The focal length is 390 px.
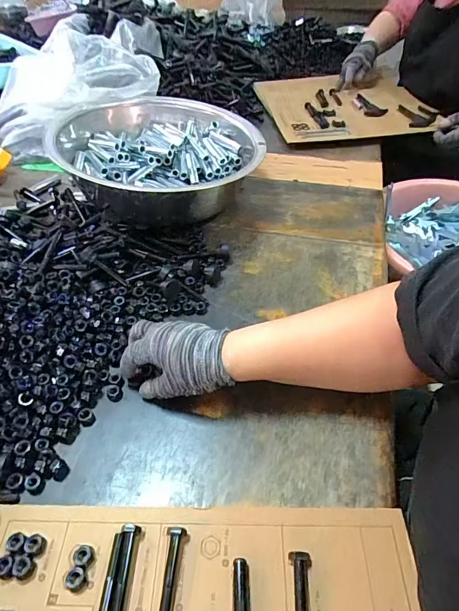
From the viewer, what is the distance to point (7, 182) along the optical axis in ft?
2.63

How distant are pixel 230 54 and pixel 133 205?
31.35 inches

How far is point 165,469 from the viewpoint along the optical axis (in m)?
0.39

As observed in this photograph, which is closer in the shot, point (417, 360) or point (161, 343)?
point (417, 360)

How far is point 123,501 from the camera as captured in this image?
1.210ft

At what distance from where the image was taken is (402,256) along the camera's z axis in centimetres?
73.9

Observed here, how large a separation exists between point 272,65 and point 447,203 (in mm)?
666

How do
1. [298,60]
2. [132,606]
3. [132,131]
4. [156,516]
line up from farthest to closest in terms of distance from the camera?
[298,60]
[132,131]
[156,516]
[132,606]

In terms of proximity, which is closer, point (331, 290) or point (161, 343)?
point (161, 343)

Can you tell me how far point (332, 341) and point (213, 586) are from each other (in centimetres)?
23.3

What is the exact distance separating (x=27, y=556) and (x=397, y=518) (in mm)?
323

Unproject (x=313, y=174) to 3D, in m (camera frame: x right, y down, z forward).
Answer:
(0.167, -0.261, 0.772)

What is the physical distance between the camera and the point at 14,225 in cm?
63.8

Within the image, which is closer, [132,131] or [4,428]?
[4,428]

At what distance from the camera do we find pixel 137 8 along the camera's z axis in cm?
95.3

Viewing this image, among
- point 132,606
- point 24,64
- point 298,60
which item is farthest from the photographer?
point 298,60

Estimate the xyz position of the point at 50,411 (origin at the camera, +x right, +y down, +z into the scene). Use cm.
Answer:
(-19.2, 11.4, 41.7)

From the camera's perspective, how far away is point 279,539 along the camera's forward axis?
1.118ft

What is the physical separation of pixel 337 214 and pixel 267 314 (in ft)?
0.87

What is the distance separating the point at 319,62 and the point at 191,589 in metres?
1.40

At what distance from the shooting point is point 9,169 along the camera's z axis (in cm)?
82.1

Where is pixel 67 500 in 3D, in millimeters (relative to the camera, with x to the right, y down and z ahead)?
(-154, 185, 369)

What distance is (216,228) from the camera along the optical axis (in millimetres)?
655
